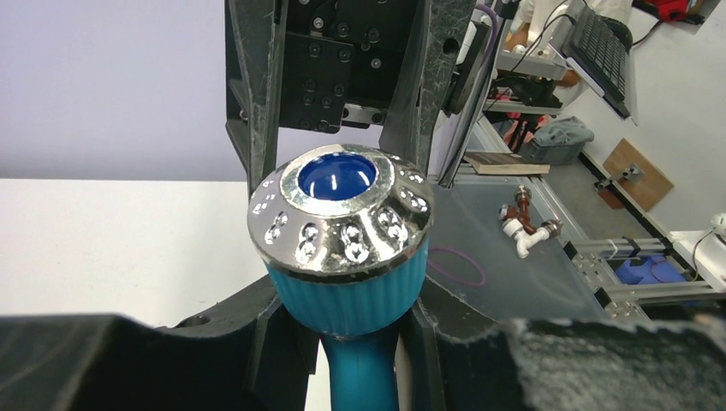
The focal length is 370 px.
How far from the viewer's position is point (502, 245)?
0.788 m

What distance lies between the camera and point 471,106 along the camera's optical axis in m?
0.754

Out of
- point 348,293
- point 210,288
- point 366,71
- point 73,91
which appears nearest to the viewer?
point 348,293

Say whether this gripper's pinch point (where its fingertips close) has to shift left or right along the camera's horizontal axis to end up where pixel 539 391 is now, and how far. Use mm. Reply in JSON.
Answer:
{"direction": "right", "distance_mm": 19}

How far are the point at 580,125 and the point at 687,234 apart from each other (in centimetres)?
207.3

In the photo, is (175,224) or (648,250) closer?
(175,224)

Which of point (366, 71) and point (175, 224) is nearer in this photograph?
point (366, 71)

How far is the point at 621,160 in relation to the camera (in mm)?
2416

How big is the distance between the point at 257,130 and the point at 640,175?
109.56 inches

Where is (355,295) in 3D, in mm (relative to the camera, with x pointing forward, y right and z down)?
(79, -3, 18)

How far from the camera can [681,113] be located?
2075mm

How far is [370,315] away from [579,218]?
2.508 meters

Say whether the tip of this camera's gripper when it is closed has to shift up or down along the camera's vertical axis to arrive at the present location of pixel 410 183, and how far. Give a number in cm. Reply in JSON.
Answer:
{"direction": "up", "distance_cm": 2.3}

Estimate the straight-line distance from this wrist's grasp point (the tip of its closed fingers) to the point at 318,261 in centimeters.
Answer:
7.3

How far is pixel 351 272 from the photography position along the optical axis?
7.6 cm

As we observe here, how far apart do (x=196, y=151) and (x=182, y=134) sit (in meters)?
0.044

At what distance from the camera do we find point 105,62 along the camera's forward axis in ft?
2.134

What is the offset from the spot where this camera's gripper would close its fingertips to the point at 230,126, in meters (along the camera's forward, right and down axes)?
(0.039, -0.065, -0.059)

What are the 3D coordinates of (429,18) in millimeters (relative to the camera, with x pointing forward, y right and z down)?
(160, 26, -83)

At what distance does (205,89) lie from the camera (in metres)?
0.708

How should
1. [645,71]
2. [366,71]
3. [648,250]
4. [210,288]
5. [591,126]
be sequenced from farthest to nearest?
[591,126] > [645,71] > [648,250] > [210,288] > [366,71]

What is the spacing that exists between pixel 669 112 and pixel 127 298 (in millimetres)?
2728

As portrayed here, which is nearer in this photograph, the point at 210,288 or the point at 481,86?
the point at 210,288

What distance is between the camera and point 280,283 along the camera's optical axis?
8.5 centimetres

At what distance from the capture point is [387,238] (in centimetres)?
8.1

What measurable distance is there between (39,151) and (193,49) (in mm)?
401

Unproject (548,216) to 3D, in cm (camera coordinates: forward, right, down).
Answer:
(86.6, 42.2, 1.5)
